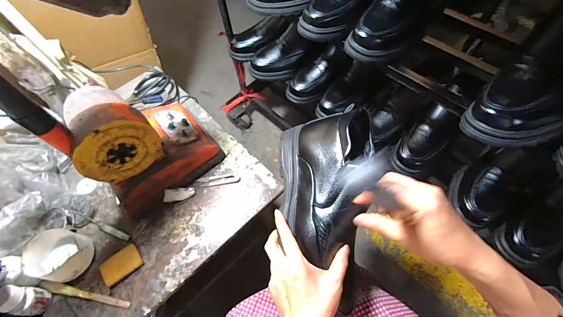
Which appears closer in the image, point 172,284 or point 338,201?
point 338,201

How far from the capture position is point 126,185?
511 millimetres

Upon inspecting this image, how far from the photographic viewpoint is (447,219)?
0.818ft

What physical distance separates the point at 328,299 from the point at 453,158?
1.832ft

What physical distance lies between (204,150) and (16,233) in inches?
14.89

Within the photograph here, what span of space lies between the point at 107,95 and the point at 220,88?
2.893ft

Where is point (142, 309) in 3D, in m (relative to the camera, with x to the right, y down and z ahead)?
(-0.255, 0.276, 0.480)

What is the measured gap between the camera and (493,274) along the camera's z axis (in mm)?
246

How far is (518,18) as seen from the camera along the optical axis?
0.85m

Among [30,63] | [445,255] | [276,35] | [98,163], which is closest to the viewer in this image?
[445,255]

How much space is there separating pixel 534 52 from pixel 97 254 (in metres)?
0.83

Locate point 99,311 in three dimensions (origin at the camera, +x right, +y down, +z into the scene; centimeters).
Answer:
(-33.1, 27.8, 47.8)

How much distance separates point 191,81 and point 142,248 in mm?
963

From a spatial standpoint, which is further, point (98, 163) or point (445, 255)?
point (98, 163)

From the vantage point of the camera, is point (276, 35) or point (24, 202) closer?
point (24, 202)

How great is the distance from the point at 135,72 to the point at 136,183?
1.664ft

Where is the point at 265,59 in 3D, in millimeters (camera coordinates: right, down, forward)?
(-46, -289, 769)

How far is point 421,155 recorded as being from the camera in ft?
1.95

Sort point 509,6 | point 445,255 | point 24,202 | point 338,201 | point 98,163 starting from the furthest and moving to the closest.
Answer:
point 509,6 → point 24,202 → point 98,163 → point 338,201 → point 445,255

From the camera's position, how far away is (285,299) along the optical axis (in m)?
0.31

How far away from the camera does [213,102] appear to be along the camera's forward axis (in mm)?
1242

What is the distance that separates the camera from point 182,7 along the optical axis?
2372 mm

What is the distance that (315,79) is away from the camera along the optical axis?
0.70 metres
